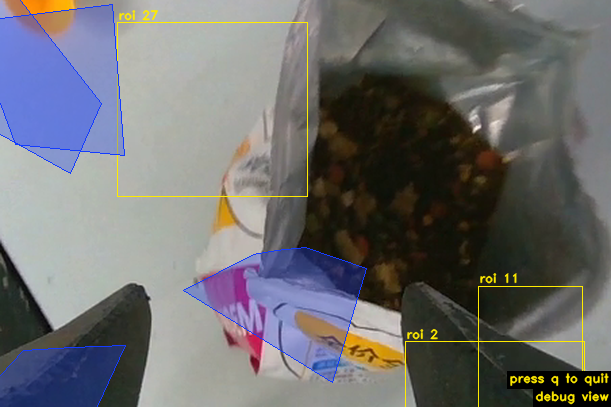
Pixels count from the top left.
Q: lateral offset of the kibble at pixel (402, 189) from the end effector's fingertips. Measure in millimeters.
100 mm to the right
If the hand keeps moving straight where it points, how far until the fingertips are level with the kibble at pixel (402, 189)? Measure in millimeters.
231 mm
